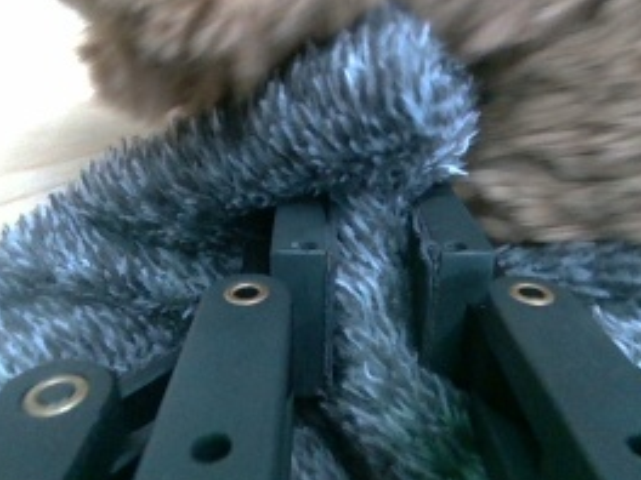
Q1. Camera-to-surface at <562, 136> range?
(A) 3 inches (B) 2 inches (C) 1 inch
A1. (A)

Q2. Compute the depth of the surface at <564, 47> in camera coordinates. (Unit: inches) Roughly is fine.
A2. 3 inches

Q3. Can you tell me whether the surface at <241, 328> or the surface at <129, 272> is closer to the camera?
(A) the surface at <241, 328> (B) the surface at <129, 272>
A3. (A)

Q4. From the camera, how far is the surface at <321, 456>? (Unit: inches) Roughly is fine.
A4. 3 inches

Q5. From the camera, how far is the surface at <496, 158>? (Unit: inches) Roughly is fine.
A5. 4 inches

